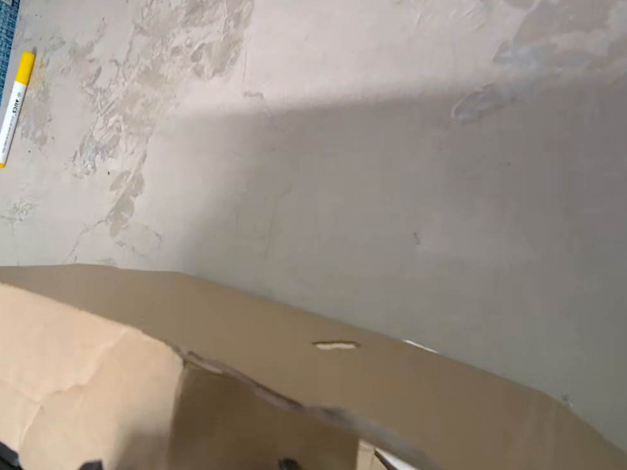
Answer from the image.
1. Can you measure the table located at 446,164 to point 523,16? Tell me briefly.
approx 7cm
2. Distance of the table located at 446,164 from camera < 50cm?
yes
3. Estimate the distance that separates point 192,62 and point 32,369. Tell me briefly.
27cm or so.
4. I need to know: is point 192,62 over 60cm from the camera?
no
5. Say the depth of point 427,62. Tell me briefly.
Roughly 24cm.
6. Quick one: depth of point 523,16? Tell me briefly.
Approximately 23cm.
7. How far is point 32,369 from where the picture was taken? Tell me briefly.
The depth is 12cm.
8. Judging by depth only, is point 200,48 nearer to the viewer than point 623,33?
no
